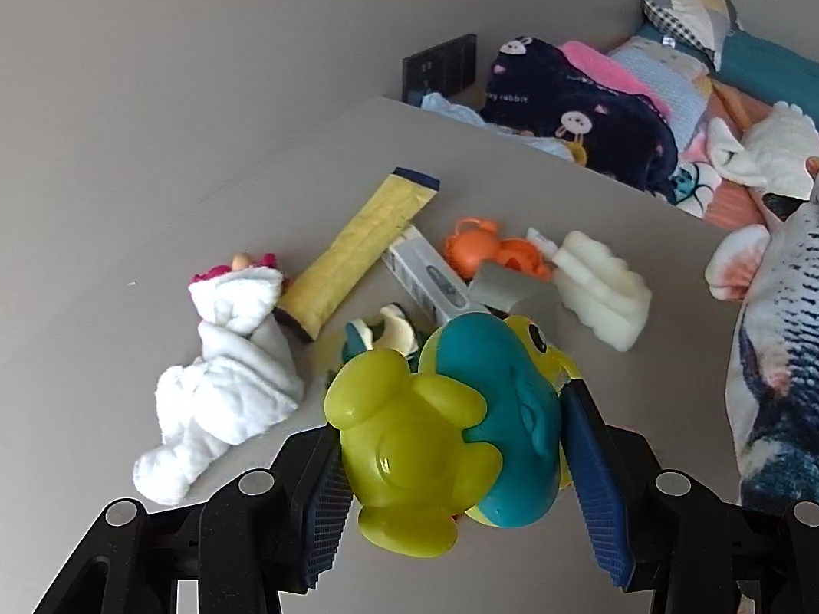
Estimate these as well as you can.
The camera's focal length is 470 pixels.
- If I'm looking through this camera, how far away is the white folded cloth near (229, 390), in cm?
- 22 centimetres.
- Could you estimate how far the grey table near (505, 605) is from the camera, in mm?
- 200 millimetres.
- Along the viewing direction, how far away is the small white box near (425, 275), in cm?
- 32 centimetres.
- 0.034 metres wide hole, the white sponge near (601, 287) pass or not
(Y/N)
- N.
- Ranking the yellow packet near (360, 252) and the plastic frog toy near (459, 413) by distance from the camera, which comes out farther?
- The yellow packet.
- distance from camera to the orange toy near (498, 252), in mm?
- 339 millimetres.
